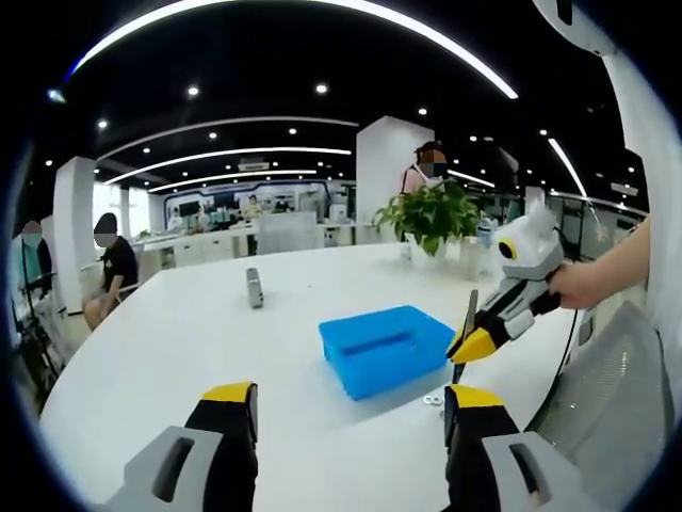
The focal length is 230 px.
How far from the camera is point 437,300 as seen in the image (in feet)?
1.762

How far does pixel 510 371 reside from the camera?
26.0 centimetres

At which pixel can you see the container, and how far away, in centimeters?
[384, 347], 34.9 centimeters

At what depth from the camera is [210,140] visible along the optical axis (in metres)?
3.114

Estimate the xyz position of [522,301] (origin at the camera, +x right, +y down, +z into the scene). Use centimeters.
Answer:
(17.6, 2.5, 18.6)

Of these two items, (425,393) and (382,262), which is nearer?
(425,393)

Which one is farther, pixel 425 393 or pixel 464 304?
pixel 464 304

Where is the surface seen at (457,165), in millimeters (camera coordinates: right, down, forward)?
(2283, -2463, 4133)

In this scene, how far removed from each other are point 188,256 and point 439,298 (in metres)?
2.684

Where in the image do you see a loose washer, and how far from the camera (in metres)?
(432,400), 0.236 metres

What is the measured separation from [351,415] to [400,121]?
12.353 feet

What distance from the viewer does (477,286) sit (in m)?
0.623

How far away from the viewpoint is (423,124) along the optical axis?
304.3 centimetres

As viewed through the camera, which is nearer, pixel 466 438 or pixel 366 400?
pixel 466 438

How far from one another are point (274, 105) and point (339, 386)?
11.986 feet

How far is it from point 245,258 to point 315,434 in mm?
975

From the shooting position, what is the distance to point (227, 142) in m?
3.444

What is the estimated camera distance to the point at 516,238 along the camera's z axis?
7.57 inches

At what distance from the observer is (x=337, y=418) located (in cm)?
21.7
